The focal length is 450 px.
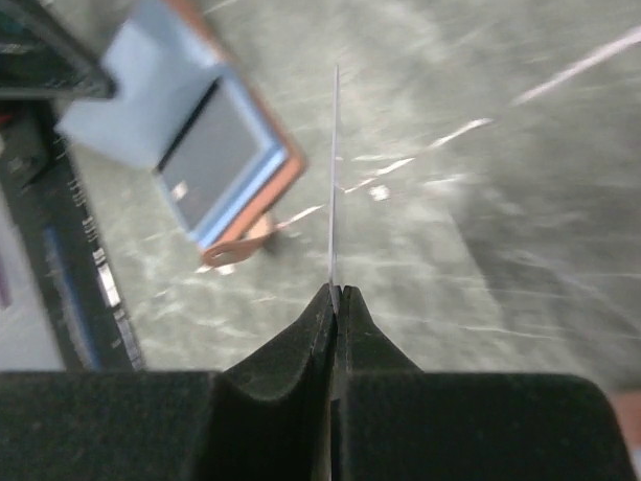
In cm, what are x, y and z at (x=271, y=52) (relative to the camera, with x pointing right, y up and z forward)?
(-2.7, 10.6, 25.9)

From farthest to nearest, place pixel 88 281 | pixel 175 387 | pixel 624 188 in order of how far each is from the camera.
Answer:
pixel 88 281 > pixel 624 188 > pixel 175 387

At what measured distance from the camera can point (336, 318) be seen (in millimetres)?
110

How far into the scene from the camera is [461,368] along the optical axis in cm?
21.8

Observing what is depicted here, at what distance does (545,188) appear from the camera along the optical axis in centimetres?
18.5

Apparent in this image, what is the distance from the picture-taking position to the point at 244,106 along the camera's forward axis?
0.269 m

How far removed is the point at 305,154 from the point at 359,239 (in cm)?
5.7

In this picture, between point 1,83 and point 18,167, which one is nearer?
point 1,83

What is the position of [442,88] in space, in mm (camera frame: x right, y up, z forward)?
(56, 70, 204)

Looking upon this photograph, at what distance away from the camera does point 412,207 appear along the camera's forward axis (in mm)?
222

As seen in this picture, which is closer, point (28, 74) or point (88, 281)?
point (28, 74)

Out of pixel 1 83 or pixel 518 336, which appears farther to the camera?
pixel 1 83

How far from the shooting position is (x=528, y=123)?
185 millimetres

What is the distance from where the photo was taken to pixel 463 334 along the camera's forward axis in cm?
21.5

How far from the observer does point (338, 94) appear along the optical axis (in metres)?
0.237

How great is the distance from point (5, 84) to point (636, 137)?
1.002 feet

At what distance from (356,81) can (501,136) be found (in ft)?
0.262

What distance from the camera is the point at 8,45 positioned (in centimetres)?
24.6

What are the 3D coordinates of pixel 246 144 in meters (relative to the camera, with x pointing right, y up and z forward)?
(-0.043, 0.056, 0.269)

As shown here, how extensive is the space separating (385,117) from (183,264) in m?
0.185

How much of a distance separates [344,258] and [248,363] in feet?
0.544

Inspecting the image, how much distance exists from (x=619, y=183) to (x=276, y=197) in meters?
0.174

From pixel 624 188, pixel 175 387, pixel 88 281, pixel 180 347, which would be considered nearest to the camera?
pixel 175 387
